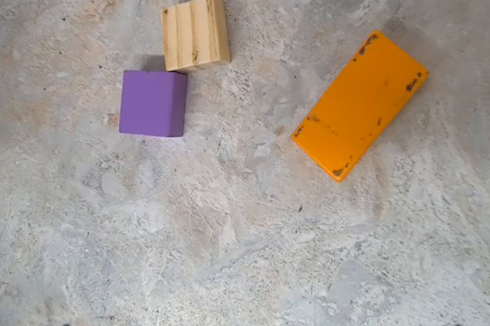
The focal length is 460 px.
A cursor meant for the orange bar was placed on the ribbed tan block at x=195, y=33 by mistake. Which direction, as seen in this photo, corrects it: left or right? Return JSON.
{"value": "right"}
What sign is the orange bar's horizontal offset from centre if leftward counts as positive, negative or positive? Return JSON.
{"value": "negative"}
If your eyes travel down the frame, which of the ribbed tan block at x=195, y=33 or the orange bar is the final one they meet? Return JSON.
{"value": "the orange bar"}
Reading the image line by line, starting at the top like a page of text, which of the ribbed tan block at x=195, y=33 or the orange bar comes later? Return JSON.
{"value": "the orange bar"}
